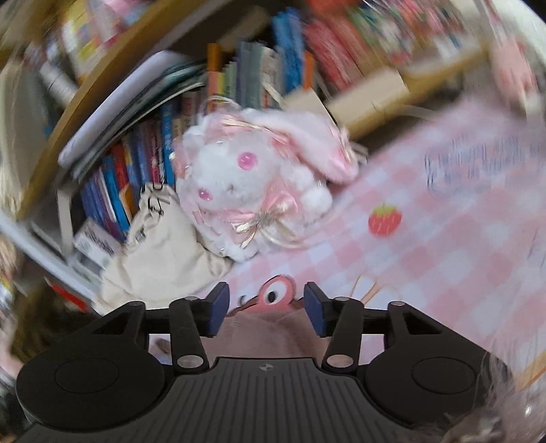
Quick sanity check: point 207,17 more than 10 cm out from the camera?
Yes
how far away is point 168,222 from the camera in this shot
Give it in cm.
37.5 cm
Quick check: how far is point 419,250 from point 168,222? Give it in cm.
33.8 cm
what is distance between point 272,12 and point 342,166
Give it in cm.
29.4 cm
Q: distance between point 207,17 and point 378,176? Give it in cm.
35.0 cm
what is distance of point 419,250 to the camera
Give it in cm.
19.3 cm
